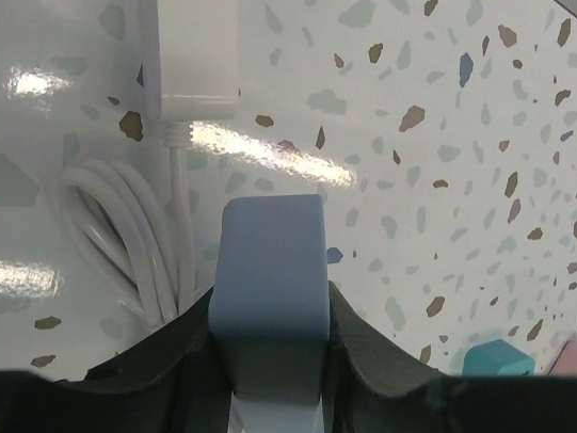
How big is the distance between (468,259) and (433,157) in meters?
0.093

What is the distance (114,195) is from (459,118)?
8.82 inches

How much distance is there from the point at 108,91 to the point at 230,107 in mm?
62

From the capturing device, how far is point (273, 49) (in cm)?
21.8

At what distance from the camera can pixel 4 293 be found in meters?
0.194

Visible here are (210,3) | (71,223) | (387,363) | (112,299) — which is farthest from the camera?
(112,299)

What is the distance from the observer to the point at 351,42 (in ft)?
0.770

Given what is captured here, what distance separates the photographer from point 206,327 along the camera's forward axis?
0.097 meters

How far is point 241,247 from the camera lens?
4.31 inches

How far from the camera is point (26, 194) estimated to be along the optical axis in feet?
0.616

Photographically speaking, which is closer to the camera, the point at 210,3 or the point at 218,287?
the point at 218,287

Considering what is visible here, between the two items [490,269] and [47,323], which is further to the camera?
[490,269]

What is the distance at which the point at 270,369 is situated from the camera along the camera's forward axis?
0.353ft

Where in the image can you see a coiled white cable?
[112, 224]

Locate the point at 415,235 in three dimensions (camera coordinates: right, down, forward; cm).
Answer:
(8.9, 1.3, 28.9)

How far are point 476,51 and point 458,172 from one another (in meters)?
0.081

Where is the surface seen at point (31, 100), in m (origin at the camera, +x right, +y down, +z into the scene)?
(-0.110, -0.050, 0.180)

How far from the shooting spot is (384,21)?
9.46 inches
